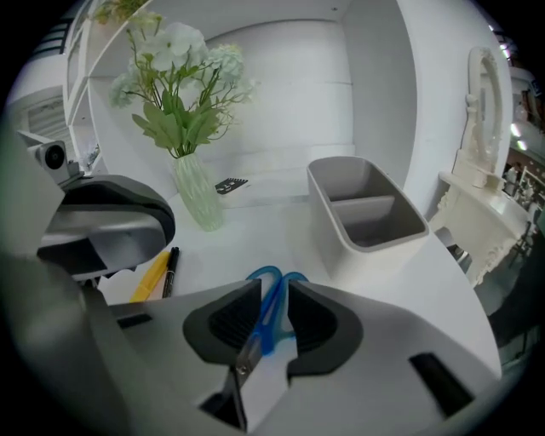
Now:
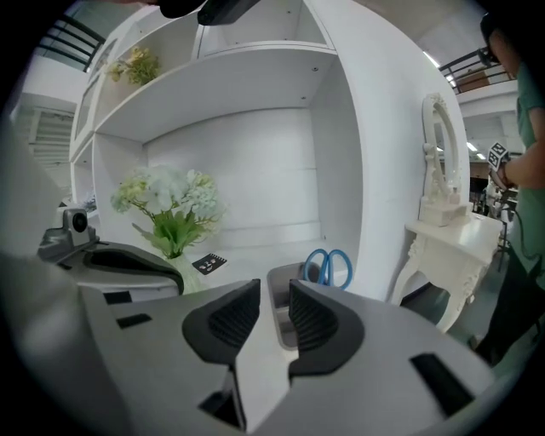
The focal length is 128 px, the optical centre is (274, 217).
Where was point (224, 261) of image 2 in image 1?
[244, 181]
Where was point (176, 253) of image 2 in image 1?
[186, 149]
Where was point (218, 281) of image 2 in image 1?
[238, 201]
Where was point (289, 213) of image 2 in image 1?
[318, 132]
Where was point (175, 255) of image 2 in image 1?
[185, 152]
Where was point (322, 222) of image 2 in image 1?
[357, 145]
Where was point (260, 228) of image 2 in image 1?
[284, 149]
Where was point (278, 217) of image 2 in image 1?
[305, 137]
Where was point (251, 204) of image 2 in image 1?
[274, 122]
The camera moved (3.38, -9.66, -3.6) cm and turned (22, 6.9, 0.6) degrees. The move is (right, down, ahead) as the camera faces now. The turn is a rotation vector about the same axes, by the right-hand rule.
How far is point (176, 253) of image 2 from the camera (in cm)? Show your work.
Same point in image 1: (186, 149)
Lens distortion: too large to triangulate
Depth by eye ≈ 19.2 cm
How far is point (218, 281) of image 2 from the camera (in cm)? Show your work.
Same point in image 1: (238, 201)
Lens distortion: too large to triangulate
Depth by eye ≈ 29.3 cm
